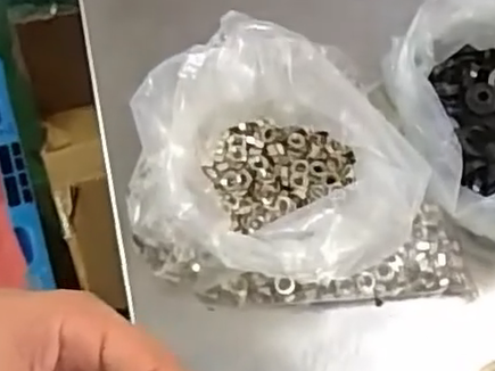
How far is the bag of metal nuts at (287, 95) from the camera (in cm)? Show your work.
Endpoints: (133, 171), (430, 171)
Actual size ≈ 14.3 cm
Size in pixels = 430 - 133 = 297 px
Focal length ≈ 740 px
Depth = focal length · actual size / size in pixels = 740 · 14.3 / 297 = 35.6 cm
